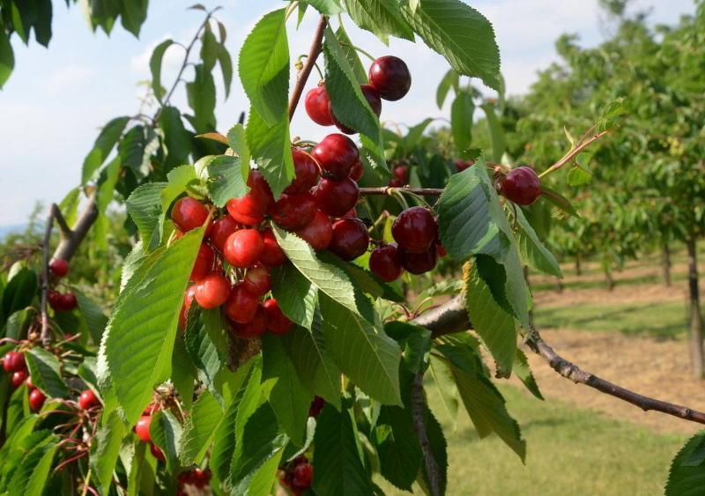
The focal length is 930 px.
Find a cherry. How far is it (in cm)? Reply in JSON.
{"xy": [336, 155], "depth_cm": 50.8}
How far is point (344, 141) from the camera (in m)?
0.510
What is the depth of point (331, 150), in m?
0.511
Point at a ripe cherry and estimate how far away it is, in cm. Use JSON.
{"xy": [414, 229], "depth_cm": 53.1}
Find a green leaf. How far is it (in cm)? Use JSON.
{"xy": [148, 323], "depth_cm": 47.0}
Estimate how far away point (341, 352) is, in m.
0.503
